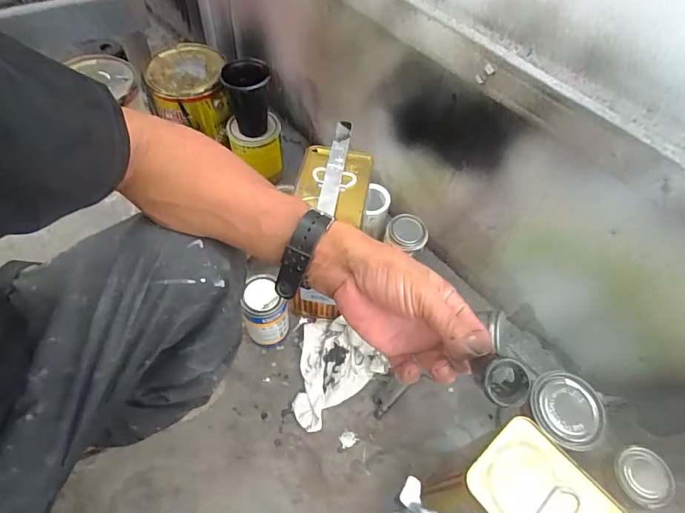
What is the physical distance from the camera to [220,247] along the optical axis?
1.253 feet

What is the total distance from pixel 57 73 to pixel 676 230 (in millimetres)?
597

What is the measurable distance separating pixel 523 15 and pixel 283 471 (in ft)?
2.261

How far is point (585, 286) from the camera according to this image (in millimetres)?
641

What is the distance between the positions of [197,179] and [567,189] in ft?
1.525

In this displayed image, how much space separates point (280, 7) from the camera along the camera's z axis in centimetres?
82.7

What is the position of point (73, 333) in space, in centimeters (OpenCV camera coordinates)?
(-23.4, 6.7, 36.5)

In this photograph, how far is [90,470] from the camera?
24.13 inches

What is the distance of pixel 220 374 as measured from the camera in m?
0.451

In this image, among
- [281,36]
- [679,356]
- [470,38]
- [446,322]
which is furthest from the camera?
[281,36]

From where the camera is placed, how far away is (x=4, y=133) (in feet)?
0.774

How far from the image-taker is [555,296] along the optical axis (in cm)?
69.7

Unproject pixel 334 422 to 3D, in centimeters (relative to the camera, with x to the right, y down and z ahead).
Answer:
(-1.3, 26.9, 68.0)

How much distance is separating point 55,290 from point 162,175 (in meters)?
0.156

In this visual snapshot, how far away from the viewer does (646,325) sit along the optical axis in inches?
23.48

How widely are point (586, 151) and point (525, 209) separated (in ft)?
0.556

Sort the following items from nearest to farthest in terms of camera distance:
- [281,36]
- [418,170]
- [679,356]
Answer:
1. [679,356]
2. [418,170]
3. [281,36]

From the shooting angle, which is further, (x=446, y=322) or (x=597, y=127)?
(x=597, y=127)

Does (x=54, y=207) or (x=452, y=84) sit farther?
(x=452, y=84)

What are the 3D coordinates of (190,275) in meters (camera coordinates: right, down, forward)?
(-0.132, 0.016, 0.364)

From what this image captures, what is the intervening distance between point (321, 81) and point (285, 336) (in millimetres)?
515

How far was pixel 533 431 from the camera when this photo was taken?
0.447 m

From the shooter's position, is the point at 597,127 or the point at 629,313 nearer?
the point at 597,127
